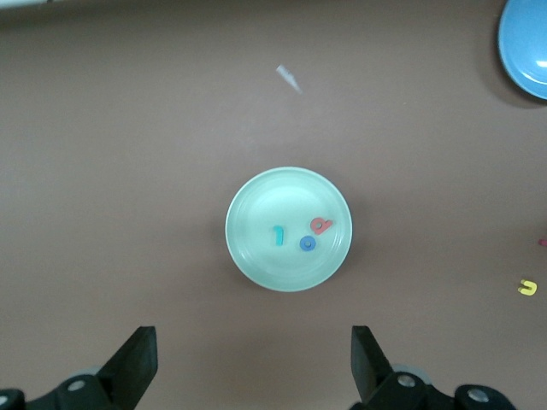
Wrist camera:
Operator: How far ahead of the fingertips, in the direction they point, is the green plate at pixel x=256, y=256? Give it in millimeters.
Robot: 372 millimeters more.
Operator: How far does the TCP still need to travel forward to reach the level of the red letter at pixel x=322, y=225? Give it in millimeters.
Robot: It's 371 millimeters.
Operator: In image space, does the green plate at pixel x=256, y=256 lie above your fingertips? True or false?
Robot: True.
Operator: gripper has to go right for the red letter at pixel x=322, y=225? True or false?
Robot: True
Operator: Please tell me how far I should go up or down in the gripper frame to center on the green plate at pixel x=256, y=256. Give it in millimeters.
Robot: It's 48 millimeters down.
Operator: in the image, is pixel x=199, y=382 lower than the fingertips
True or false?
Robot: True.
